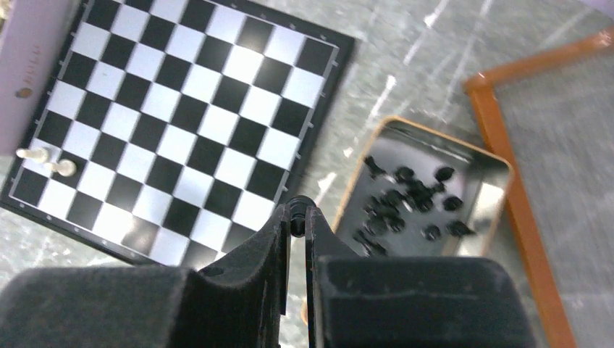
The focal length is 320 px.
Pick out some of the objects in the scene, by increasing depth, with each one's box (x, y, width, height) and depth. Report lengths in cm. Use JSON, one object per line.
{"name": "brown wooden frame", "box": [463, 27, 151, 321], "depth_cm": 27.8}
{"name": "metal tray", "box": [333, 117, 180, 139], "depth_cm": 30.0}
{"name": "white chess piece", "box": [16, 148, 33, 15], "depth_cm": 30.6}
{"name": "black and white chessboard", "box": [1, 0, 353, 268], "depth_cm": 30.8}
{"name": "white chess piece", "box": [44, 160, 33, 17], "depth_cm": 30.8}
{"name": "pale purple box", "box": [0, 0, 75, 155], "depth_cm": 31.1}

